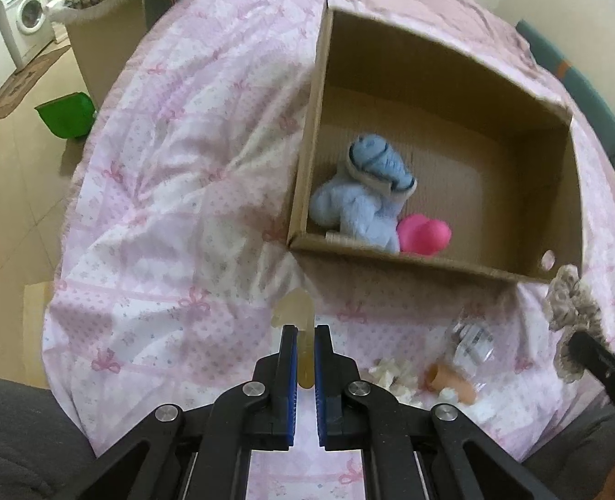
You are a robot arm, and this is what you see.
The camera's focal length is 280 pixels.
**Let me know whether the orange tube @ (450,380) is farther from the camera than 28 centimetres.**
No.

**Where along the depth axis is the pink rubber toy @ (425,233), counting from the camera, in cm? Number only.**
22.6

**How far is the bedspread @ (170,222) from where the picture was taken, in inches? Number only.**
8.2

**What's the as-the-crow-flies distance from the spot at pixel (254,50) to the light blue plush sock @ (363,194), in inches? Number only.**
11.3

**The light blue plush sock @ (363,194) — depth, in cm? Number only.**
21.0

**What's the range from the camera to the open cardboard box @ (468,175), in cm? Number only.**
27.1

